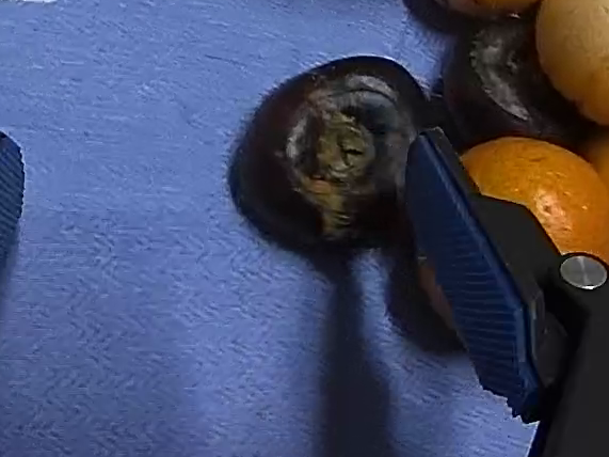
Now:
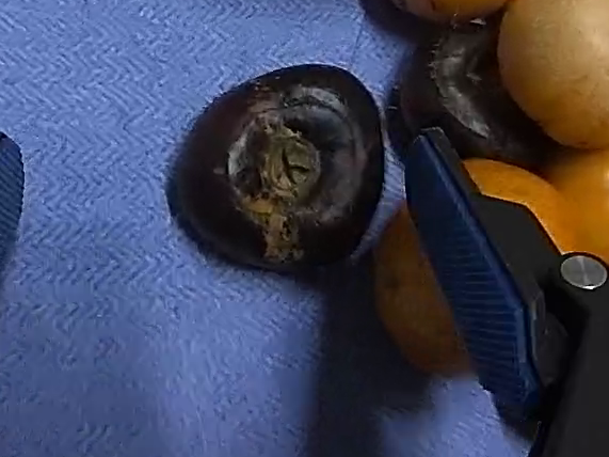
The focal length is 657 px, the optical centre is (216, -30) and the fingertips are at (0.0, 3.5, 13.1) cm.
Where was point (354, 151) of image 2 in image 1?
[405, 134]
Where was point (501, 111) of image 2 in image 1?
[540, 96]
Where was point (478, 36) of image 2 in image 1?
[516, 29]
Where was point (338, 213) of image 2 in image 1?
[393, 191]
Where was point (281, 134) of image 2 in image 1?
[336, 120]
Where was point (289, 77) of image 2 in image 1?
[343, 67]
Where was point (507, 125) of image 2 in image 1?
[545, 110]
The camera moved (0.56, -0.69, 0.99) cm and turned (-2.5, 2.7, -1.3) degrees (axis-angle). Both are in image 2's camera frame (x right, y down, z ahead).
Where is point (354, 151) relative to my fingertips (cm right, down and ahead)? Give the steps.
In image 1: (405, 134)
Lens distortion: significant, but it mostly cancels in the depth
Corrected for the turn = (405, 134) rotated by (2.5, -2.7, 1.3) degrees = (367, 106)
Disparity in y = 106 - 151 = -45 px
Pixels from centre = 106 - (-30) = 136 px
Depth = (focal length × move down - pixels from centre × move ahead) / disparity = (657 × (-0.69) - 136 × 0.99) / (-45) = (-453.33 - 134.64) / (-45) = -587.97 / (-45) = 13.1 cm
Right of the camera ≈ 2.9 cm
Down from the camera ≈ 3.8 cm
From the fingertips = (right, down, depth) - fingertips = (2.9, 3.8, 13.1) - (0.0, 3.5, 13.1) = (2.9, 0.3, 0.0) cm
Would the fingertips close on that exact spot? maybe
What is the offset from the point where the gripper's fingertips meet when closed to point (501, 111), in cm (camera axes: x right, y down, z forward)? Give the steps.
In image 1: (540, 96)
Lens distortion: significant, but it mostly cancels in the depth
Corrected for the turn = (540, 96) rotated by (2.5, -2.7, 1.3) degrees = (498, 71)
Disparity in y = 71 - 111 = -40 px
Pixels from centre = 71 - (-30) = 101 px
Depth = (focal length × move down - pixels from centre × move ahead) / disparity = (657 × (-0.69) - 101 × 0.99) / (-40) = (-453.33 - 99.99) / (-40) = -553.32 / (-40) = 13.8 cm
Right of the camera ≈ 6.5 cm
Down from the camera ≈ 3.2 cm
From the fingertips = (right, down, depth) - fingertips = (6.5, 3.2, 13.8) - (0.0, 3.5, 13.1) = (6.5, -0.3, 0.7) cm
Would the fingertips close on that exact spot? no
